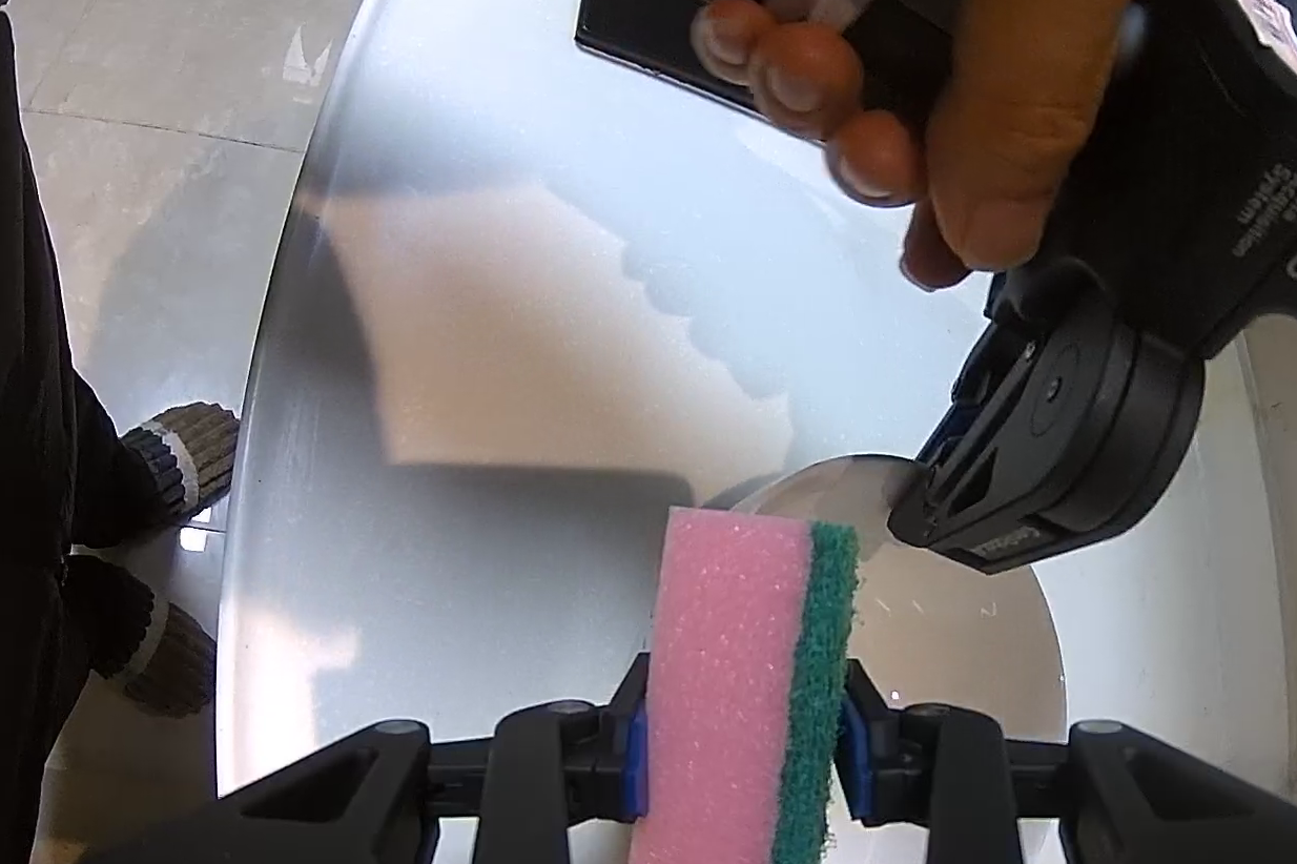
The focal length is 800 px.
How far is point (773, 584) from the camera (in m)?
0.119
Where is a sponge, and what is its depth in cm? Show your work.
Location: (756, 593)
Edges: (646, 694), (837, 716)
Apparent span = sqrt((837 - 646)^2 + (716 - 694)^2) = 192 px
True span ≈ 2.8 cm
Depth = focal length * true span / apparent span = 800 * 2.8 / 192 = 11.7 cm
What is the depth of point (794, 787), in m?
0.110
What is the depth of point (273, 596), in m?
0.180
